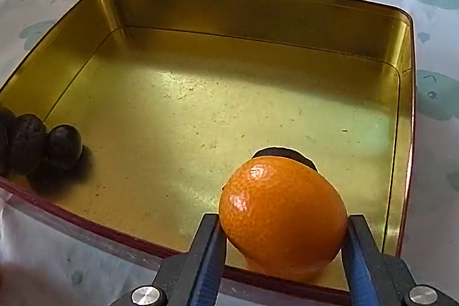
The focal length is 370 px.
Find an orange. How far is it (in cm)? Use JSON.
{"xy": [279, 211], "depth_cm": 10.2}
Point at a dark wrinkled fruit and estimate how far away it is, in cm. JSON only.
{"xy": [28, 143], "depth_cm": 18.3}
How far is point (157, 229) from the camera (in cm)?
18.3
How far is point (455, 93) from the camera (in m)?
0.238
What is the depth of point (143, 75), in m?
0.253
